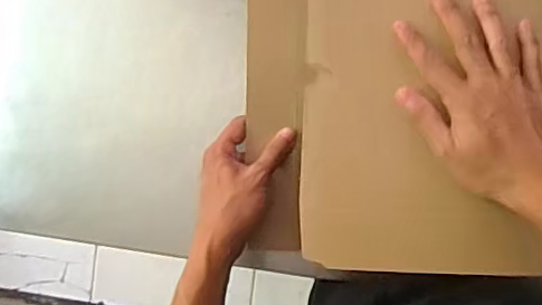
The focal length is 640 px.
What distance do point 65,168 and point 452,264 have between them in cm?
42.4

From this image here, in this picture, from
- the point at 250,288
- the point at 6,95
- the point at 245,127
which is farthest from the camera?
the point at 250,288

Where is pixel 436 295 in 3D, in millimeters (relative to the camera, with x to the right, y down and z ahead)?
(138, 119, 535)

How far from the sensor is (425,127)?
52.7cm

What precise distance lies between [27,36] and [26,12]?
0.082ft

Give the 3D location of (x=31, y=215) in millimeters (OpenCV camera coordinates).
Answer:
(-262, 68, 715)

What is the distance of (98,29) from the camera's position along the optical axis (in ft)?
2.25

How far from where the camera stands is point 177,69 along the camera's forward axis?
0.68 metres

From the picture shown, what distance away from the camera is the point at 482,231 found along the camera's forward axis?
1.707 ft

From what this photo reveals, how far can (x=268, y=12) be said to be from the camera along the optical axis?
2.097 feet

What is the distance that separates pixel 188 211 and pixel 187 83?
0.14 m

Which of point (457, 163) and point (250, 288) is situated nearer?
point (457, 163)

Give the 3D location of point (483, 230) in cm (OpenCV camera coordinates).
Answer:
(17.3, 6.4, 52.0)

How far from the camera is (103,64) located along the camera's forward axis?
2.263 ft

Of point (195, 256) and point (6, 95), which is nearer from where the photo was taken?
point (195, 256)

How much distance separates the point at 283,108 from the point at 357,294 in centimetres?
19.5

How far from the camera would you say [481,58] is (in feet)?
1.72

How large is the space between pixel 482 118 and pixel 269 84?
22.5 cm

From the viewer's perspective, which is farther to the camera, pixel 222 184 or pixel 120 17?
pixel 120 17

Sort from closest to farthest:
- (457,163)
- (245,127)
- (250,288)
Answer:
1. (457,163)
2. (245,127)
3. (250,288)

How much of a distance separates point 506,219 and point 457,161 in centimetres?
6.6

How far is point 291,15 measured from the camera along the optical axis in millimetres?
643

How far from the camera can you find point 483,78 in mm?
521
